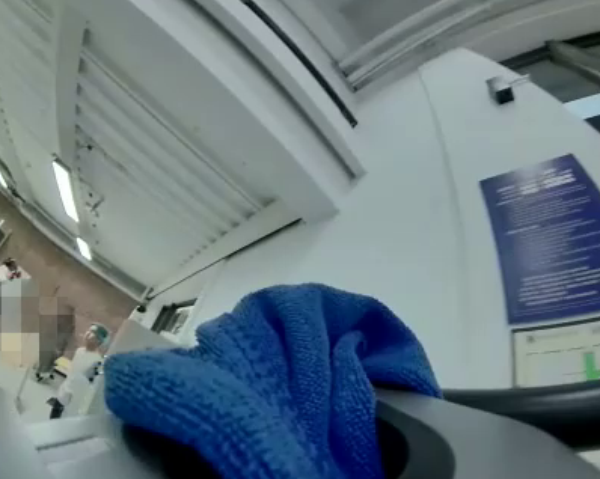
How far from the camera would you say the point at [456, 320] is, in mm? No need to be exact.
399
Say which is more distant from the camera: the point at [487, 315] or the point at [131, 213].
point at [131, 213]
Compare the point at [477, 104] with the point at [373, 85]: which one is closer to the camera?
point at [477, 104]
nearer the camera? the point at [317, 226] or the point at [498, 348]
point at [498, 348]
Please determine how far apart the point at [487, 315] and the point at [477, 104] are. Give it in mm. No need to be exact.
1045
